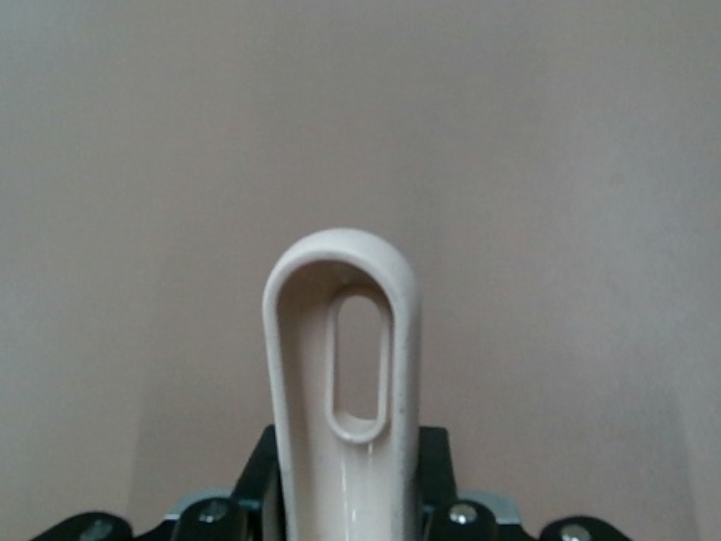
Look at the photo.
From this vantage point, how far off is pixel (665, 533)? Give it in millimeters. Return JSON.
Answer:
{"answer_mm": 326}
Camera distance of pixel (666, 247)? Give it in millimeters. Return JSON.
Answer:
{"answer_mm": 371}
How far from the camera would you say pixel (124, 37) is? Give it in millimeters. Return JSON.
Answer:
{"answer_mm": 573}
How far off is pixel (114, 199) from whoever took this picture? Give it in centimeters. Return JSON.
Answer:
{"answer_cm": 51.4}
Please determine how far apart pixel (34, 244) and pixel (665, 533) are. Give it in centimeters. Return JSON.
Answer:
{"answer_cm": 48.4}
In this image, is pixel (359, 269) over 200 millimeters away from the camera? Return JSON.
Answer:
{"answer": false}
